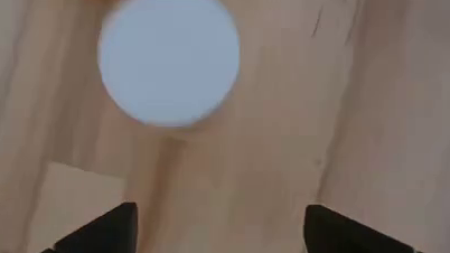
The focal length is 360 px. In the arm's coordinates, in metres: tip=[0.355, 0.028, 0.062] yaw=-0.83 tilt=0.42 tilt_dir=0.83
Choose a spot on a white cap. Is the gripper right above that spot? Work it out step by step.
White cap: at (167, 53)
Spot straight below the gripper: (221, 208)
Offset right in the picture ≈ -0.019 m
Offset up in the picture ≈ 0.052 m
Picture right, in the arm's axes = (cos(yaw), sin(yaw)) = (cos(-0.83), sin(-0.83)) = (0.675, -0.738)
Picture up, in the arm's axes = (-sin(yaw), cos(yaw)) = (0.738, 0.675)
Move = offset right × picture right + offset up × picture up = -0.019 × (0.675, -0.738) + 0.052 × (0.738, 0.675) = (0.026, 0.049) m
Target = tip + move = (0.355, 0.028) + (0.026, 0.049) = (0.381, 0.077) m
Distance to move = √(0.026² + 0.049²) = 0.055 m
Lined up (within 0.02 m)? 0.055 ≥ 0.02, so no
